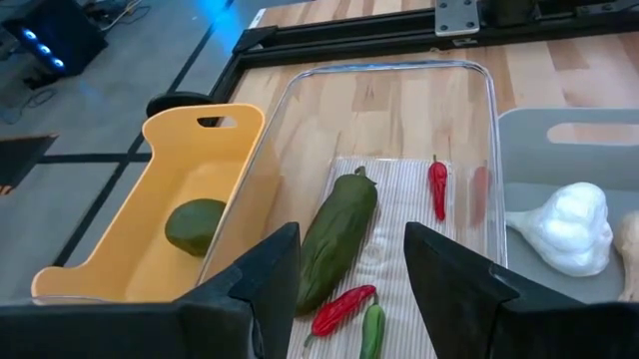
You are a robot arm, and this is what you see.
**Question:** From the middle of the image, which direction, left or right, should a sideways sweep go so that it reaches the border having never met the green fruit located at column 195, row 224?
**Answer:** Right.

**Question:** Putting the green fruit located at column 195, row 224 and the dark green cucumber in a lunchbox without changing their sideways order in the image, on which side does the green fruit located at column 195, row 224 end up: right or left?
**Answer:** Left.

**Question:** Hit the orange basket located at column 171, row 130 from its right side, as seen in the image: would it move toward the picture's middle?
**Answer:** No.

